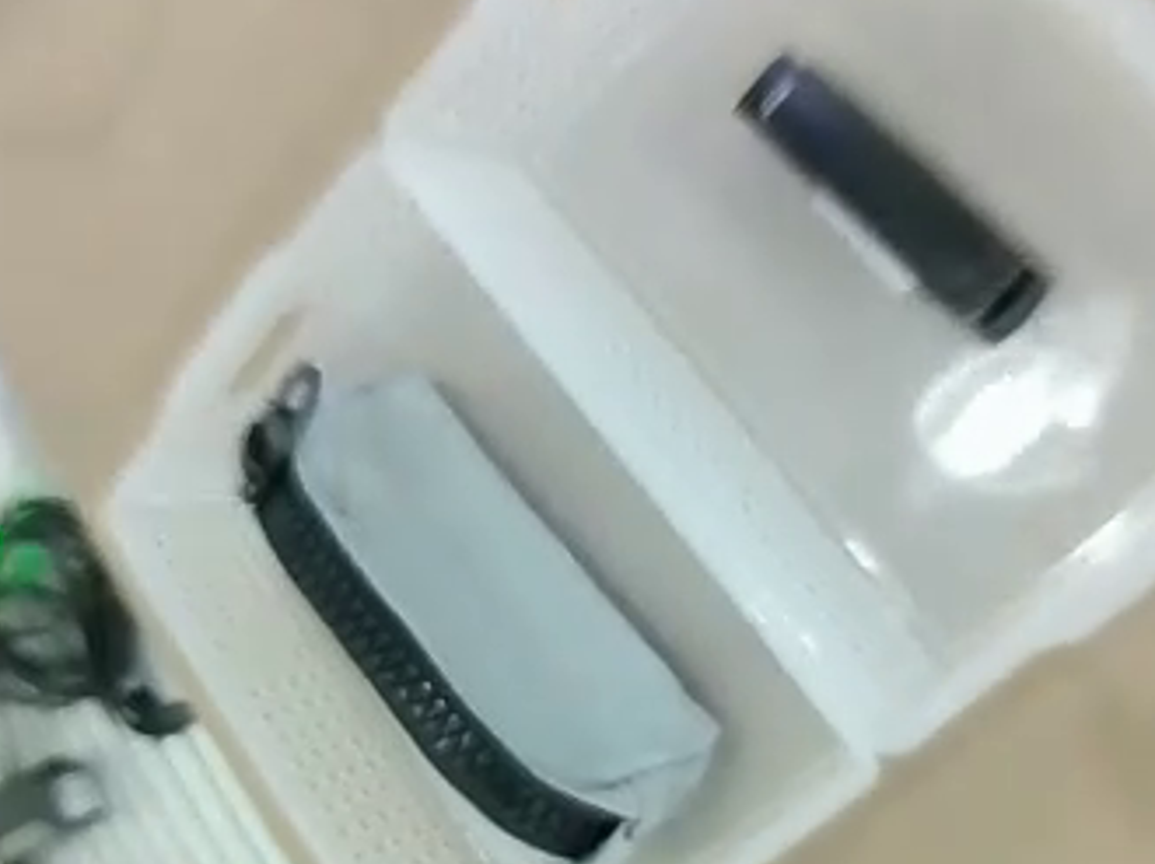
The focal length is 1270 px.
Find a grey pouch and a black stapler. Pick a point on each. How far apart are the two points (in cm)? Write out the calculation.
Grey pouch: pixel (467, 613), depth ~ 49.7 cm
Black stapler: pixel (887, 194), depth ~ 38.9 cm
Gap across the image ~ 19.8 cm
Depth gap = 49.7 - 38.9 = 10.8 cm
Distance = sqrt(gap across the image**2 + depth gap**2) = sqrt(19.8**2 + 10.8**2) = 22.6 cm
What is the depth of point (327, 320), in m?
0.514
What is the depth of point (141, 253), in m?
0.618
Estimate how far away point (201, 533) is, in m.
0.562
